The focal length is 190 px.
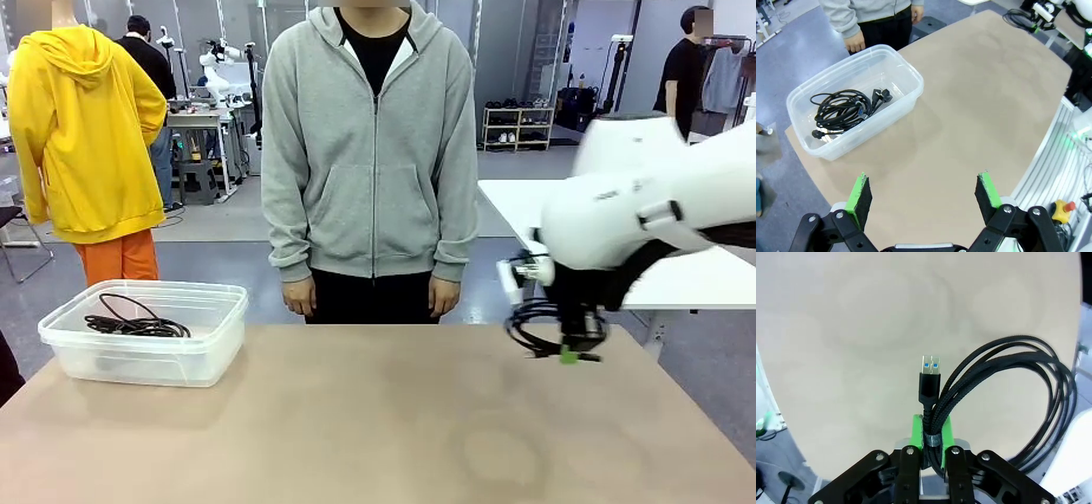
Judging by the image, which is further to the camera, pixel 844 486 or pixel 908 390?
pixel 908 390

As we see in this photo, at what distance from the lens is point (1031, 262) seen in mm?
221

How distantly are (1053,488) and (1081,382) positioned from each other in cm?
135.8

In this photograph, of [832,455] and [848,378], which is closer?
[848,378]

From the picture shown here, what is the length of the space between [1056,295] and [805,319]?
0.404m

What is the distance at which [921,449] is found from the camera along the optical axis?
0.358 feet

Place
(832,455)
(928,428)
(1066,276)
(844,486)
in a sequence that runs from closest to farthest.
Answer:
(844,486), (928,428), (1066,276), (832,455)

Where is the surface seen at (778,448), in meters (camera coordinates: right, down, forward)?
(-1.570, 0.700, 1.517)

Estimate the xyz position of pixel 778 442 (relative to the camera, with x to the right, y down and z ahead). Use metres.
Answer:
(-1.522, 0.618, 1.486)

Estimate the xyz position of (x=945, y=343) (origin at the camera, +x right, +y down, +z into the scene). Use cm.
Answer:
(2.9, -5.6, 26.8)

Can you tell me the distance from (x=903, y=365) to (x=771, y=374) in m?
0.234

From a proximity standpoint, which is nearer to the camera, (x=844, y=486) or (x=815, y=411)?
(x=844, y=486)

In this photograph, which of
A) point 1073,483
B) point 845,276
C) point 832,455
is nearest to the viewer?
point 845,276

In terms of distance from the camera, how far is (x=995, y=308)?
25.2 centimetres

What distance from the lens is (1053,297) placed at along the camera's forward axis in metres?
0.248

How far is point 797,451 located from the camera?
1.552 metres

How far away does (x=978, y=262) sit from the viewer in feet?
0.723

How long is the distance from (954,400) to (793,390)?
285mm

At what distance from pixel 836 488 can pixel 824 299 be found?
239 millimetres

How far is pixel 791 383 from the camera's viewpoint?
0.265 m

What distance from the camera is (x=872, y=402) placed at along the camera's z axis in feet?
0.977

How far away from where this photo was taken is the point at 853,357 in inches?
10.30

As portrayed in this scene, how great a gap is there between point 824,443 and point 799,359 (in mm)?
173
